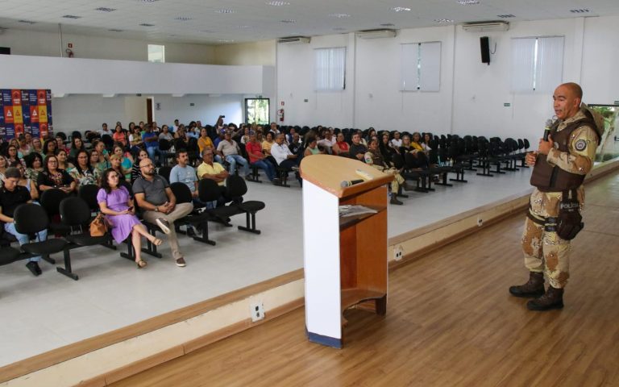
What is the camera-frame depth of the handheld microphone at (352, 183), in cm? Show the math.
Edges: (340, 184), (363, 181)
True span across the line of sight: about 16.0 cm
Span in pixels = sqrt((363 - 340)^2 + (184 - 181)^2) = 23 px
Focal length: about 550 px
Distance = focal length * true span / span in pixels = 550 * 16.0 / 23 = 382.6 cm
